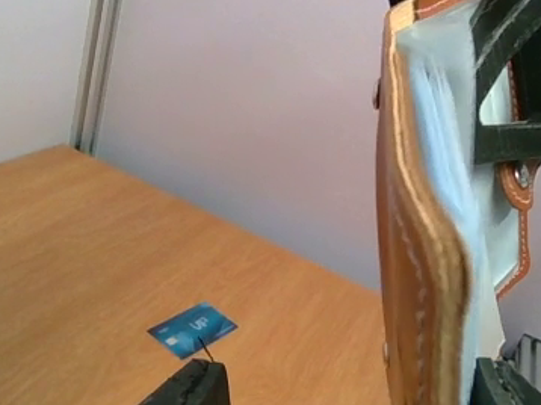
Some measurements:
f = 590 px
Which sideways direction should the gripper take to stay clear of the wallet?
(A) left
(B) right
(A) left
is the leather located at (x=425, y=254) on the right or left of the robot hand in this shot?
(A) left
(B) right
(B) right
